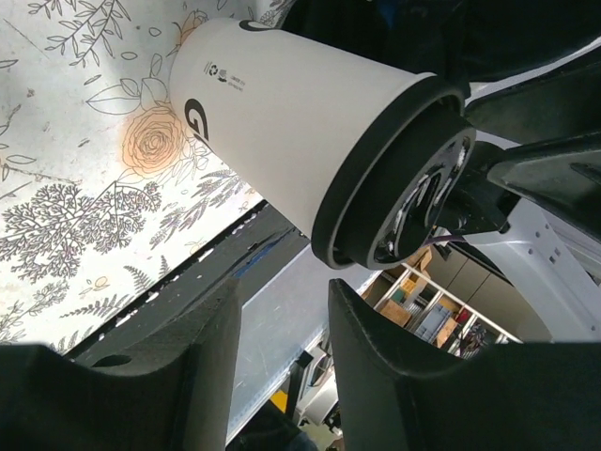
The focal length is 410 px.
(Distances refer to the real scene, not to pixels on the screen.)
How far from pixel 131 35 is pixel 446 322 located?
4149 mm

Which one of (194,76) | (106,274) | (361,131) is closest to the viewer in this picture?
(361,131)

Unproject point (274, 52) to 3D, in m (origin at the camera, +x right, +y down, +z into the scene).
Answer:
(-0.011, -0.072, 0.167)

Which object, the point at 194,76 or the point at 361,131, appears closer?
the point at 361,131

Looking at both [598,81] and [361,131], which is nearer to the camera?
[361,131]

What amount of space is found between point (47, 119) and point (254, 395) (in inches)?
23.92

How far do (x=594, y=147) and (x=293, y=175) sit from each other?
12.1cm

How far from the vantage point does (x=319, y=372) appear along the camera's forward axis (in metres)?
0.891

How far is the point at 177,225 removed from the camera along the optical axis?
262 millimetres

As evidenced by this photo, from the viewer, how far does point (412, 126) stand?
13.8 cm

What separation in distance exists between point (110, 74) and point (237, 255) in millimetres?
202

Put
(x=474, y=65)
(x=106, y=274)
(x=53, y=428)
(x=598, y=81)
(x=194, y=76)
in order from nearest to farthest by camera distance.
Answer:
1. (x=53, y=428)
2. (x=194, y=76)
3. (x=598, y=81)
4. (x=106, y=274)
5. (x=474, y=65)

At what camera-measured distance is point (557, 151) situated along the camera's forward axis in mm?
168

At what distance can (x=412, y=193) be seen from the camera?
0.144 m

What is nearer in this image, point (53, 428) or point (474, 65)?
point (53, 428)

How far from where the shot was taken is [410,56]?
216mm

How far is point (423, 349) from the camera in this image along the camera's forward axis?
0.081 metres

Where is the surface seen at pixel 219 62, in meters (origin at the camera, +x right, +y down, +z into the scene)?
(-0.035, -0.070, 0.174)

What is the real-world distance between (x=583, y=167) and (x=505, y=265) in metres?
0.260

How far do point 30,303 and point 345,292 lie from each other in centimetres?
17.1

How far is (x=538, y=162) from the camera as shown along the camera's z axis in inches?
6.76

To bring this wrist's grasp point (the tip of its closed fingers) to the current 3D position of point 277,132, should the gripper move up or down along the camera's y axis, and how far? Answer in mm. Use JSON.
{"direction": "up", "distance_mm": 55}

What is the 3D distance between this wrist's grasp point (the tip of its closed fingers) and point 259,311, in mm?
328

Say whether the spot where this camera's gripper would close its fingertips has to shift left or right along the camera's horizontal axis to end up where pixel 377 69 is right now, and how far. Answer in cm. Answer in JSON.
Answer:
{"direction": "right", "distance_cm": 3.4}

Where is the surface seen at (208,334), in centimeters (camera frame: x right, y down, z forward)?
(-2.1, 2.4, 9.0)

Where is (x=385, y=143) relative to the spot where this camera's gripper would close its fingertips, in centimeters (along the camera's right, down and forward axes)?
(3.3, -4.7, -1.6)

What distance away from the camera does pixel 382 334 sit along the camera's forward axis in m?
0.090
